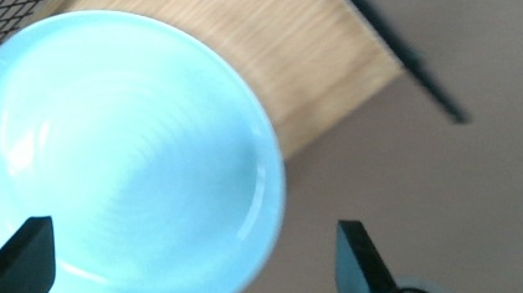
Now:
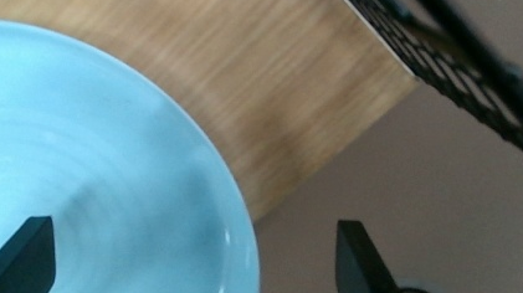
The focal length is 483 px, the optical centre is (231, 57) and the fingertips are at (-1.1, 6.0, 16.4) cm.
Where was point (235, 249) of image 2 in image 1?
[267, 180]
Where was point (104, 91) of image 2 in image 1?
[186, 63]
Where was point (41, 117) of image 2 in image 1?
[141, 77]
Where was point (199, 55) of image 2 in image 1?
[251, 42]
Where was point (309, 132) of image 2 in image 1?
[325, 100]
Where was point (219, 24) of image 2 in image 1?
[266, 22]
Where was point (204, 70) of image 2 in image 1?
[254, 52]
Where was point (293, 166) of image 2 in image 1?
[313, 124]
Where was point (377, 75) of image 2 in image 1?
[373, 63]
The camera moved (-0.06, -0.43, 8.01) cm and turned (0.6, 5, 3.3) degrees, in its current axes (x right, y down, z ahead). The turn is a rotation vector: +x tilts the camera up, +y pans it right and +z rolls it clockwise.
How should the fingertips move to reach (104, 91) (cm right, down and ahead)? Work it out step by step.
Match in image 1: (186, 63)
Lens distortion: small
With the camera's turn undone = (186, 63) rotated by (-0.6, -5, -3.3) degrees = (144, 72)
Disparity in x = 144 - 104 = 40 px
Pixels from centre = 144 - 231 = -87 px
Depth = (focal length · move right - pixels from centre · move ahead) / disparity = (483 · (-0.06) - (-87) · 8.01) / 40 = (-28.98 - (-696.87)) / 40 = 667.89 / 40 = 16.7 cm
Right of the camera = (x - centre x) · depth / focal length = (104 - 231) · 16.7 / 483 = -4.4 cm
Down from the camera = (y - centre y) · depth / focal length = (91 - 57) · 16.7 / 483 = 1.2 cm
Offset = (right, down, depth) - fingertips = (-4.4, 1.2, 16.7) - (-1.1, 6.0, 16.4) = (-3.3, -4.8, 0.3) cm
Between the fingers? no
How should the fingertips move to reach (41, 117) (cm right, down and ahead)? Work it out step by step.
Match in image 1: (141, 77)
Lens distortion: small
With the camera's turn undone = (141, 77) rotated by (-0.6, -5, -3.3) degrees = (98, 89)
Disparity in x = 98 - 41 = 57 px
Pixels from centre = 98 - 231 = -133 px
Depth = (focal length · move right - pixels from centre · move ahead) / disparity = (483 · (-0.06) - (-133) · 8.01) / 57 = (-28.98 - (-1065.33)) / 57 = 1036.35 / 57 = 18.2 cm
Right of the camera = (x - centre x) · depth / focal length = (41 - 231) · 18.2 / 483 = -7.2 cm
Down from the camera = (y - centre y) · depth / focal length = (117 - 57) · 18.2 / 483 = 2.3 cm
Offset = (right, down, depth) - fingertips = (-7.2, 2.3, 18.2) - (-1.1, 6.0, 16.4) = (-6.1, -3.7, 1.8) cm
Between the fingers? no
